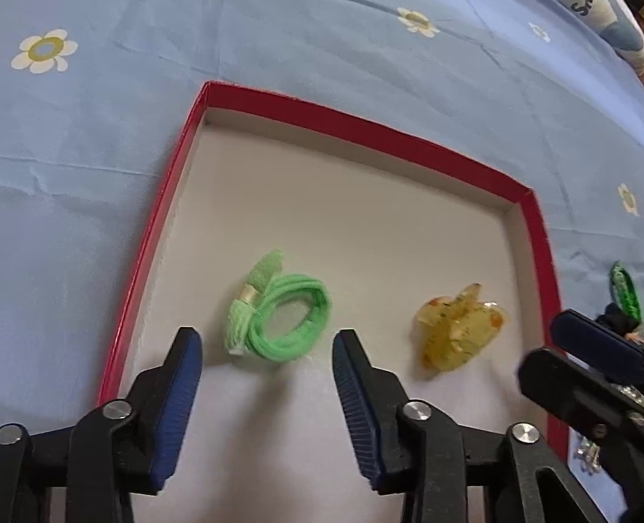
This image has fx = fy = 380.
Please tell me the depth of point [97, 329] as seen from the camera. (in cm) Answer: 12.7 cm.
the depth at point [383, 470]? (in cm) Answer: 6.9 cm.
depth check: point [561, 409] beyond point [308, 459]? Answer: No.
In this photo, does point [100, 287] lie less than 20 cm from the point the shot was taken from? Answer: Yes.
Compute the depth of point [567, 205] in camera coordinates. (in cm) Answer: 27.5 cm.
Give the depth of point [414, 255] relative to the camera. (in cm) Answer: 19.5 cm.
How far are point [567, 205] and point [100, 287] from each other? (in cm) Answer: 33.7 cm.
